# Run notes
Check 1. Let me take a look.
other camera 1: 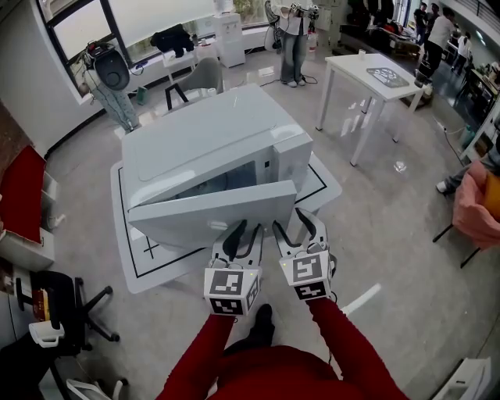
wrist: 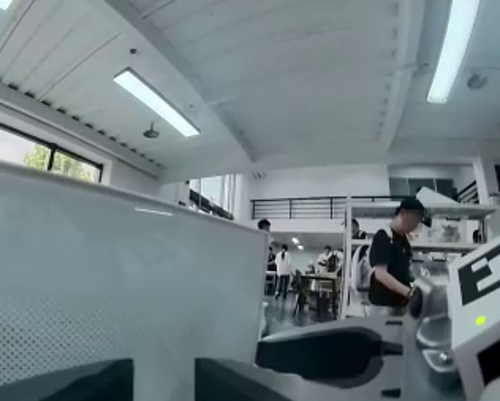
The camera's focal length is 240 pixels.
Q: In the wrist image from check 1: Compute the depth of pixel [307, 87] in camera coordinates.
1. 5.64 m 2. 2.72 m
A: 2
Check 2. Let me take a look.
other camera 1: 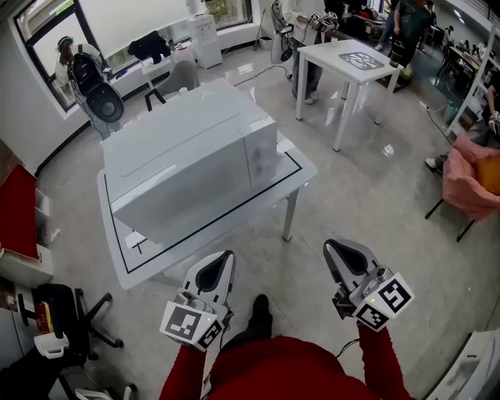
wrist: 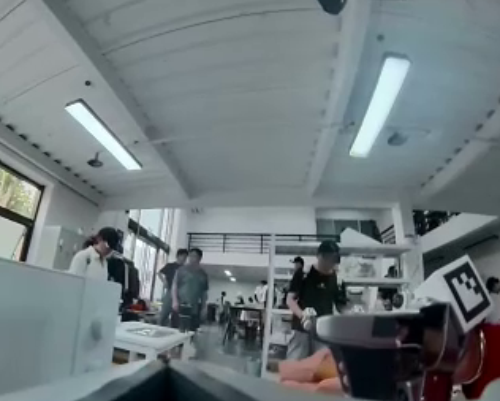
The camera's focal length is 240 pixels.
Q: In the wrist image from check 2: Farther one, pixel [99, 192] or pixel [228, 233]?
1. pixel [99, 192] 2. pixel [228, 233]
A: 2
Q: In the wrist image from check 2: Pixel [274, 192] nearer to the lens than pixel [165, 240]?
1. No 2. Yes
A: 2
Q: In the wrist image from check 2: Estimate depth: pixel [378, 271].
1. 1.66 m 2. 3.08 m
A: 2
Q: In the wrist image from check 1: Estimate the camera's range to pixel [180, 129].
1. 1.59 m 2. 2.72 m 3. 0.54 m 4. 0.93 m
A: 2
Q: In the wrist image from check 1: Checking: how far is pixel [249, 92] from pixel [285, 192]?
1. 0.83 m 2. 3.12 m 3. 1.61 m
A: 2
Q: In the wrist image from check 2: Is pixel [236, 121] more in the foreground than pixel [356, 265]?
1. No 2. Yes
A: 2
